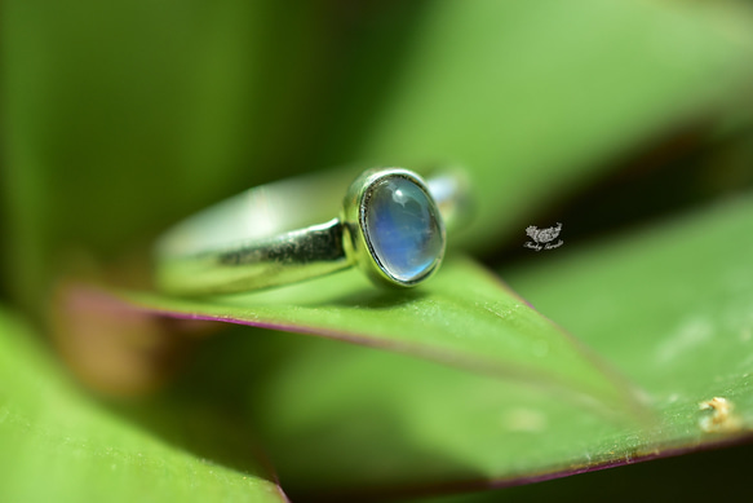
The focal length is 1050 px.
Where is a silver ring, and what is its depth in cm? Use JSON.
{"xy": [310, 246], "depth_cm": 7.0}
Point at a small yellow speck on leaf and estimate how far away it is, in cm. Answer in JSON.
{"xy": [720, 417], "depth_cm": 6.3}
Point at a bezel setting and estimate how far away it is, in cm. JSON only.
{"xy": [363, 232], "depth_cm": 6.7}
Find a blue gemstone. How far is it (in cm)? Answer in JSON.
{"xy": [403, 228], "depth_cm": 6.8}
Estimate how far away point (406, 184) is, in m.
0.07
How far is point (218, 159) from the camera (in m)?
0.10
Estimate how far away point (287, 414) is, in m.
0.09
